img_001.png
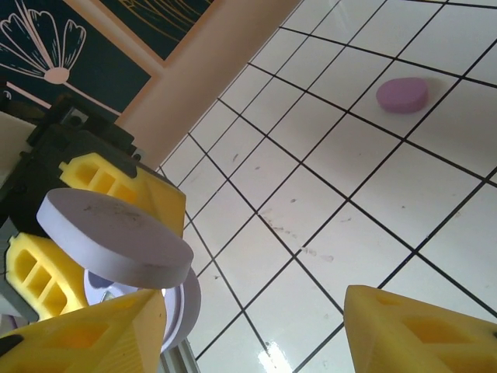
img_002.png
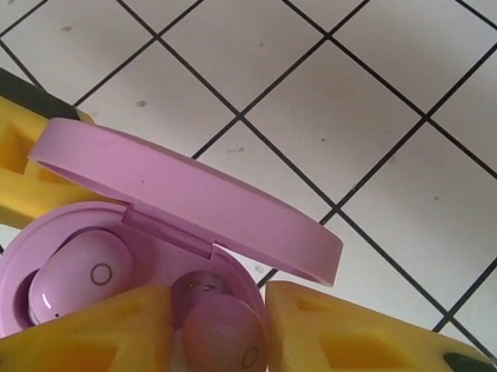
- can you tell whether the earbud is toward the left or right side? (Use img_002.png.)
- Left
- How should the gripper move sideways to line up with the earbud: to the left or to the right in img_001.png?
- Right
